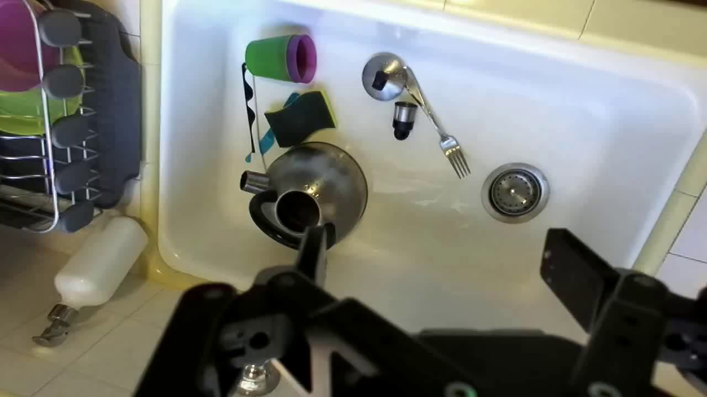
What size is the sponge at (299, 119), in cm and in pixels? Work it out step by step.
Actual size ≈ 11.4 cm
Opposite edges: (272, 132), (328, 106)
Size in the image = √((328 - 272)² + (132 - 106)²) = 62 px
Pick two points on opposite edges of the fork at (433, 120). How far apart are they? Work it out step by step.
Actual size ≈ 19.9 cm
Opposite edges: (407, 76), (467, 175)
Size in the image = √((467 - 407)² + (175 - 76)²) = 116 px
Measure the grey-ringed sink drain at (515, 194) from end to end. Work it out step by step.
Actual size ≈ 11.0 cm
Opposite edges: (515, 162), (515, 223)
Size in the image = 223 - 162 = 61 px
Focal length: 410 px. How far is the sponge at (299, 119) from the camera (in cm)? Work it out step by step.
Depth = focal length × actual size / size in the image = 410 × 11.4 / 62 = 75.4 cm
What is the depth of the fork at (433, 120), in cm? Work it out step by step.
Depth = focal length × actual size / size in the image = 410 × 19.9 / 116 = 70.3 cm
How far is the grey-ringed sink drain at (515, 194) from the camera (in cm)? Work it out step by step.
Depth = focal length × actual size / size in the image = 410 × 11.0 / 61 = 73.9 cm
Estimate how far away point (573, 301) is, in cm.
13.8
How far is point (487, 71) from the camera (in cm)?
63.9
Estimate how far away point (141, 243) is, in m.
0.673
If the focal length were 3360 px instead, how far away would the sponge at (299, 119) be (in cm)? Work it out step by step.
Depth = focal length × actual size / size in the image = 3360 × 11.4 / 62 = 617.8 cm
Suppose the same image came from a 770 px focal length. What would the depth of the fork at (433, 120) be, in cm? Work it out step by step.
Depth = focal length × actual size / size in the image = 770 × 19.9 / 116 = 132.1 cm
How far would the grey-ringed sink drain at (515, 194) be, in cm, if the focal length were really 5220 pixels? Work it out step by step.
Depth = focal length × actual size / size in the image = 5220 × 11.0 / 61 = 941.3 cm
